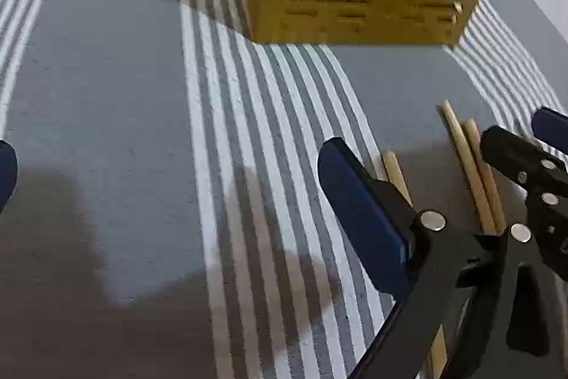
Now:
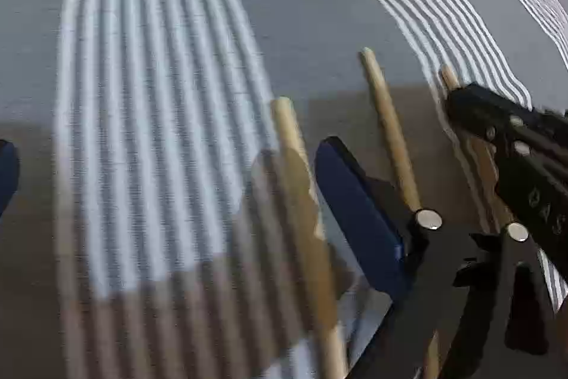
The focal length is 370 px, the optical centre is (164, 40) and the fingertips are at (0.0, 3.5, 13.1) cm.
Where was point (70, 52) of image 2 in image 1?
[201, 120]
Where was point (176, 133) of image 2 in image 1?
[305, 191]
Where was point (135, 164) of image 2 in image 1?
[272, 222]
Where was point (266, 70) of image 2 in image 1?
[370, 128]
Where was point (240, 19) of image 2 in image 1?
[343, 82]
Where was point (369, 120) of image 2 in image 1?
[454, 167]
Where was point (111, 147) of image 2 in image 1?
[250, 208]
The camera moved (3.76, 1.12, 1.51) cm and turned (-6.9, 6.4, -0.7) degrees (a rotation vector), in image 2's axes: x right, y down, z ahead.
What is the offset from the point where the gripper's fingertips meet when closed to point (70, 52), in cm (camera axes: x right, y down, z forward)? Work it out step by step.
In image 1: (201, 120)
Lens distortion: small
With the camera's turn undone = (201, 120) rotated by (6.9, -6.4, 0.7) degrees = (159, 74)
Disparity in x = 159 - 70 = 89 px
Pixels from centre = 159 - 164 = -5 px
Depth = (focal length * move right - pixels from centre * move ahead) / disparity = (370 * 3.76 - (-5) * 1.51) / 89 = (1391.2 - (-7.55)) / 89 = 1398.75 / 89 = 15.7 cm
Right of the camera = (x - centre x) * depth / focal length = (70 - 164) * 15.7 / 370 = -4.0 cm
Down from the camera = (y - centre y) * depth / focal length = (52 - 40) * 15.7 / 370 = 0.5 cm
Offset = (right, down, depth) - fingertips = (-4.0, 0.5, 15.7) - (0.0, 3.5, 13.1) = (-4.0, -3.0, 2.6) cm
Would closing now pinch that exact spot? no
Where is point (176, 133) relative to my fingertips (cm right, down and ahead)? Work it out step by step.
In image 1: (305, 191)
Lens distortion: too large to triangulate
Depth by eye: about 13.4 cm
Right of the camera = (x - centre x) * depth / focal length = (176 - 164) * 13.4 / 370 = 0.4 cm
Down from the camera = (y - centre y) * depth / focal length = (133 - 40) * 13.4 / 370 = 3.4 cm
Offset = (right, down, depth) - fingertips = (0.4, 3.4, 13.4) - (0.0, 3.5, 13.1) = (0.4, -0.1, 0.3) cm
Would closing now pinch that exact spot? yes
